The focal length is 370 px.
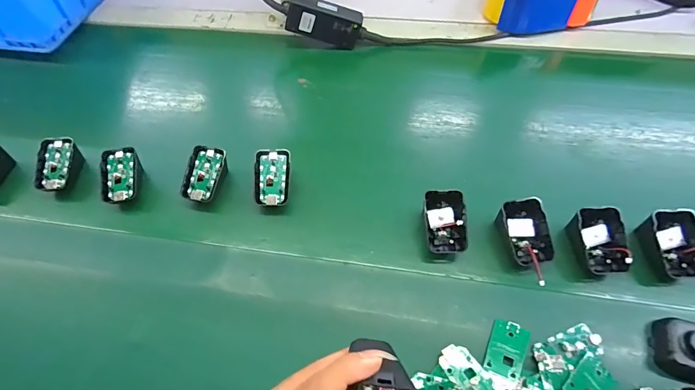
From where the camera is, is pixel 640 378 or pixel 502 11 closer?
pixel 640 378

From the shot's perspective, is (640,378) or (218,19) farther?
(218,19)

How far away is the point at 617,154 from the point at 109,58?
0.851 metres

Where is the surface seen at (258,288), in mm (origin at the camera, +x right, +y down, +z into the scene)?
(-96, 101, 390)

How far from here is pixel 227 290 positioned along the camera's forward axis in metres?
0.385

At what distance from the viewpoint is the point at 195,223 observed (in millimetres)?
455

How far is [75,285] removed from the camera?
14.75 inches

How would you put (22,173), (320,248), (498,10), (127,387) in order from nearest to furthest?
(127,387) < (320,248) < (22,173) < (498,10)

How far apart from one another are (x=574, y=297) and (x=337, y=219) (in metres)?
0.263

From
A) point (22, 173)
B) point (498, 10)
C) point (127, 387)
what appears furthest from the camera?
point (498, 10)

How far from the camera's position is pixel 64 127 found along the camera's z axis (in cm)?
69.8

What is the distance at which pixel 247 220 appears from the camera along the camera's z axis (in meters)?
0.454

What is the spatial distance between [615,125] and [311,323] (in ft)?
1.587

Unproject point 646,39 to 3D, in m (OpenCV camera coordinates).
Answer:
(0.476, -0.250, 0.651)

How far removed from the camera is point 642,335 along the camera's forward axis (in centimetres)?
38.3

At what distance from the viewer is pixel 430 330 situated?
37.3 cm

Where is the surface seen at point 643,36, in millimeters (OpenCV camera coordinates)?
(472, -254, 652)

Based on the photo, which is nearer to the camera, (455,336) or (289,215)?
(455,336)

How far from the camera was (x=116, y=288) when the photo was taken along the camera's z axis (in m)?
0.376

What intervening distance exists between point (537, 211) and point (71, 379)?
0.502 meters

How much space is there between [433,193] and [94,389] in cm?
39.4

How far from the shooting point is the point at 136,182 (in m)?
0.465

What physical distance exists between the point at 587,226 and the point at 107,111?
0.828 metres
